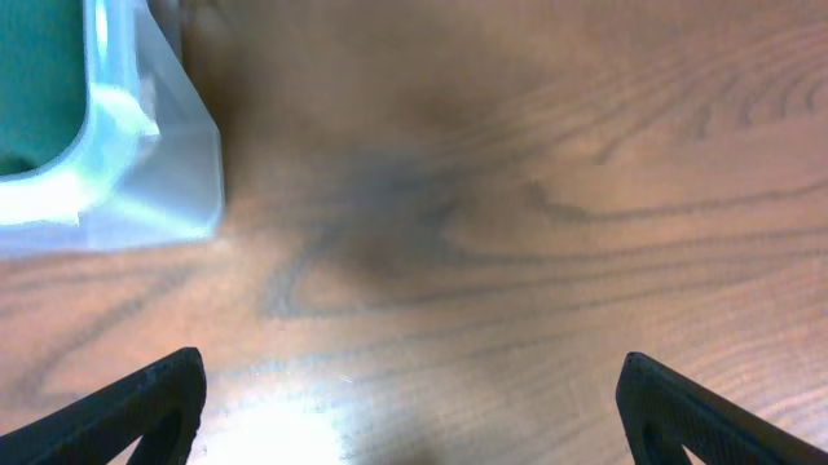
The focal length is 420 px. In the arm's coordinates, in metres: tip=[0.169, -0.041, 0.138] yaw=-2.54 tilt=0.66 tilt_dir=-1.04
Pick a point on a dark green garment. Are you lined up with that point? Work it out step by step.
Dark green garment: at (42, 23)
Going straight down, the gripper lands at: (395, 352)
Offset right in the image ~ -0.118 m
Offset up in the image ~ 0.107 m
Image right, in the arm's axes = (cos(yaw), sin(yaw)) = (cos(-2.54), sin(-2.54)) = (-0.824, -0.566)
Image up, in the arm's axes = (-sin(yaw), cos(yaw)) = (0.566, -0.824)
Move = offset right * image right + offset up * image up = -0.118 * (-0.824, -0.566) + 0.107 * (0.566, -0.824) = (0.158, -0.021) m
Target = tip + move = (0.169, -0.041) + (0.158, -0.021) = (0.327, -0.062) m
Distance to move = sqrt(0.158**2 + (-0.021)**2) = 0.159 m
Lined up (within 0.02 m)? 0.159 >= 0.02, so no
